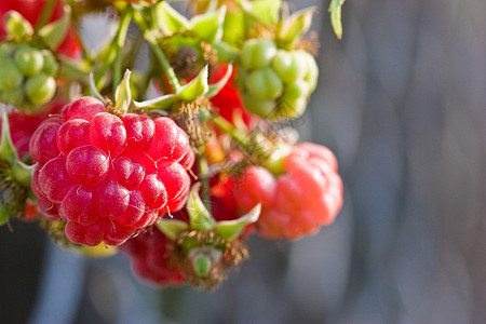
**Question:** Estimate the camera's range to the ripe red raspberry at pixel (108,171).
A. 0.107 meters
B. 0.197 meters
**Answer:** A

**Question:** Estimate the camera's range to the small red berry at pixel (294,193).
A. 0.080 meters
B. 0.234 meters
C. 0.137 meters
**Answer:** C

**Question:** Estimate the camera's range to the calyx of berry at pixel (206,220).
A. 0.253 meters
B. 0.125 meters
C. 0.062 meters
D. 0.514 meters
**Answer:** B

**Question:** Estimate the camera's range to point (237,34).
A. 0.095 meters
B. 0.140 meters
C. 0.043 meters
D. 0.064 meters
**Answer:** B

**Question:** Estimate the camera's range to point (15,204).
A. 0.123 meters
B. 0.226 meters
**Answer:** A

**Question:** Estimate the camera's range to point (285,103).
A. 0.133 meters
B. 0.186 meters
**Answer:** A

